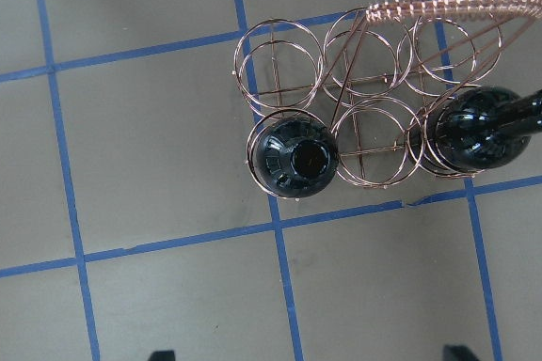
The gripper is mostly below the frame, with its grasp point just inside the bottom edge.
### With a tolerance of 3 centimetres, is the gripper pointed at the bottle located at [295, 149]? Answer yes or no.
no

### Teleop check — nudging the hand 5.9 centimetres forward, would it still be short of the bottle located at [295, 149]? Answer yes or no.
yes

